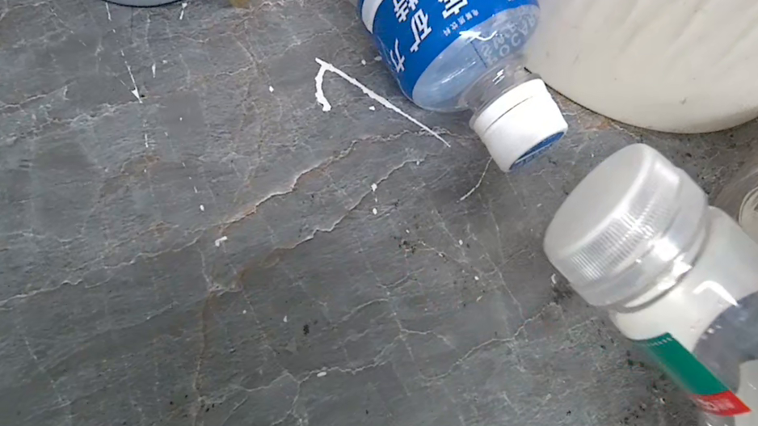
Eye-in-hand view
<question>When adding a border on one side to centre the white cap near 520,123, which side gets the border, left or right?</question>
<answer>right</answer>
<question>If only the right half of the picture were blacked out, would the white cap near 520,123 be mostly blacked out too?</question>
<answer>yes</answer>
